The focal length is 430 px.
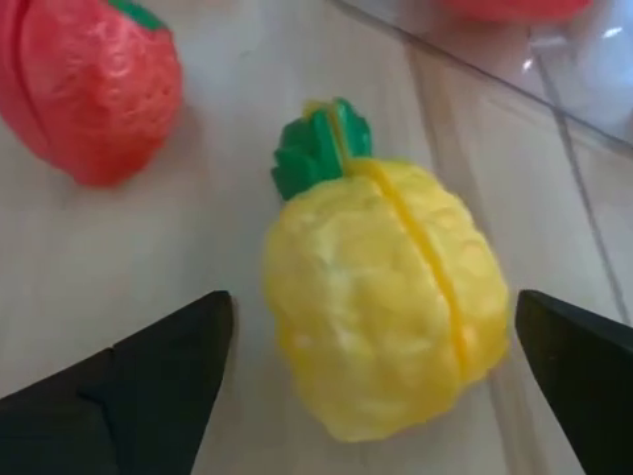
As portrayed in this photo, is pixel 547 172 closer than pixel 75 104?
No

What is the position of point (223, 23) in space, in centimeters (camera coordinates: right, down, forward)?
(-2.9, -6.8, 13.8)

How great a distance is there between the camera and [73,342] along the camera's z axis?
11.1 centimetres

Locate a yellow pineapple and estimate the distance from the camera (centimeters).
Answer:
[380,317], 7.1 centimeters

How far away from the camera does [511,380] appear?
111mm

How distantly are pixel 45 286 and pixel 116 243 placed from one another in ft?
0.066

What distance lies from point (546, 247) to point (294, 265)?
0.082 meters

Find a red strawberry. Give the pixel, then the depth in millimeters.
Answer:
(71, 86), 91 millimeters

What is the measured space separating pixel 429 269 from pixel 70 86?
81 mm

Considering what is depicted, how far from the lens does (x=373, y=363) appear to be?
0.071 m

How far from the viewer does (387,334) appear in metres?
0.070

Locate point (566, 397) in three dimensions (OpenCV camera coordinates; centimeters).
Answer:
(5.2, 3.4, 8.6)

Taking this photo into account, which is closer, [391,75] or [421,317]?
[421,317]

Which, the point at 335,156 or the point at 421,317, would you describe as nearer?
the point at 421,317

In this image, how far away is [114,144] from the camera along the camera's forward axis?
0.101 meters

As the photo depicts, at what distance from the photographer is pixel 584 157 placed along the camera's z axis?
12.9 cm

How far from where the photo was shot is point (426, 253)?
0.246 feet

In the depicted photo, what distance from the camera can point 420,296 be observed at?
7.2cm
